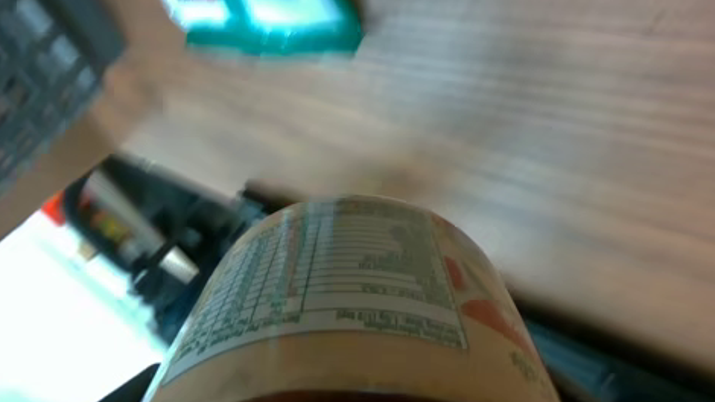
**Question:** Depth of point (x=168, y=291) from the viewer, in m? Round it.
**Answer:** Point (x=168, y=291) sits about 2.46 meters away.

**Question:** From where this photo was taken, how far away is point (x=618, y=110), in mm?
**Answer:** Point (x=618, y=110) sits about 192 millimeters away.

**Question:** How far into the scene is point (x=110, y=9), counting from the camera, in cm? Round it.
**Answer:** The camera is 42 centimeters from point (x=110, y=9).

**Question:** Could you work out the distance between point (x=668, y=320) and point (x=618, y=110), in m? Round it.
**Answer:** 0.14 meters

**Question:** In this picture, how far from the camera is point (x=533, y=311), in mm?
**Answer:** The camera is 352 millimeters from point (x=533, y=311).

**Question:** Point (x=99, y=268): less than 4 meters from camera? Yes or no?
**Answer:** Yes.

